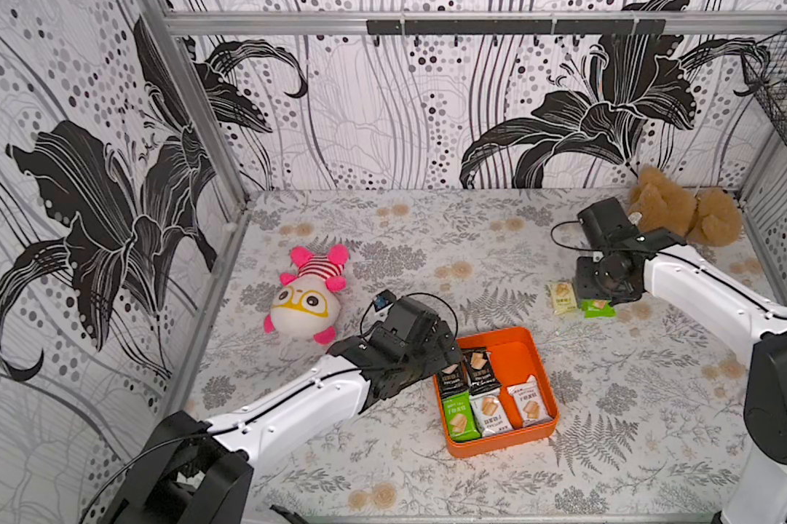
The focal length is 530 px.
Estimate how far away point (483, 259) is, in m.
1.122
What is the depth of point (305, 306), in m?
0.957
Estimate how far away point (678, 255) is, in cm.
63.1
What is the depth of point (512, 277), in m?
1.094
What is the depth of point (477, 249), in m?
1.142
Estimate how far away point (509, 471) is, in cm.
84.6
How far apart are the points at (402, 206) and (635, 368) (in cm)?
60.7
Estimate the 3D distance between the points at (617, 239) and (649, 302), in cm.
36.3
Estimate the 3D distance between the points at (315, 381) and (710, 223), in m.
0.832
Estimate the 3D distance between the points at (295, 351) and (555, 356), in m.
0.478
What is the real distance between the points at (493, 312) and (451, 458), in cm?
29.0
